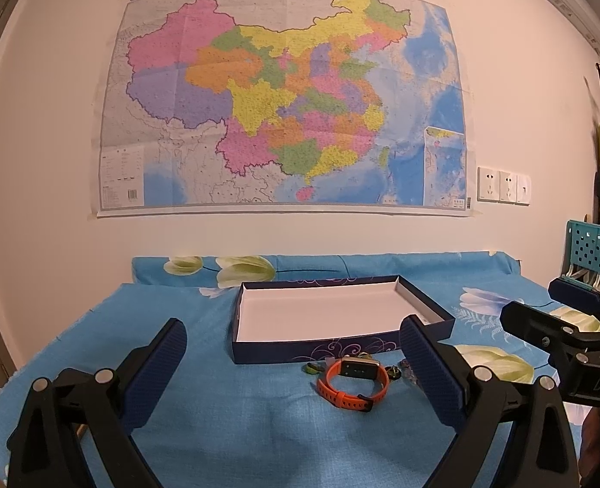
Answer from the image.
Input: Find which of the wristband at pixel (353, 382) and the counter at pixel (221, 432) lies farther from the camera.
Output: Looks like the wristband.
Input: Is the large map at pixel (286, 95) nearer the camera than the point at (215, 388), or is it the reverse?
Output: Should be the point at (215, 388).
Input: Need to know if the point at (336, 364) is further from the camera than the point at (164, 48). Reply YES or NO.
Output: NO.
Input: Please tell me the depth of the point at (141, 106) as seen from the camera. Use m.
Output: Looks like 0.468 m.
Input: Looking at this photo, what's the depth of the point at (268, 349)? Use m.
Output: Around 0.281 m.
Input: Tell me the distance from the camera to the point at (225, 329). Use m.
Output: Close to 0.353 m.
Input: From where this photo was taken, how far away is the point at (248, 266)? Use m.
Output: Its depth is about 0.546 m.
